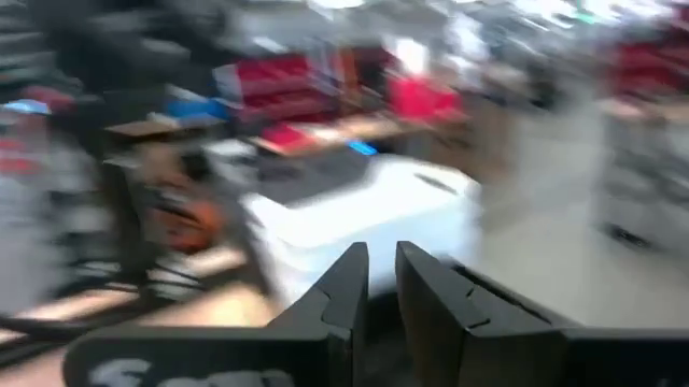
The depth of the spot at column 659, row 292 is 1.73 meters.
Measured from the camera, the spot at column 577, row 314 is 1.66 meters away.
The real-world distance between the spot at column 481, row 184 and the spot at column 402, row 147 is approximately 0.89 meters.
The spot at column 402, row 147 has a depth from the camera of 3.21 meters.
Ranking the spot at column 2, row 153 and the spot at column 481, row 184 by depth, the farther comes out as the spot at column 481, row 184.
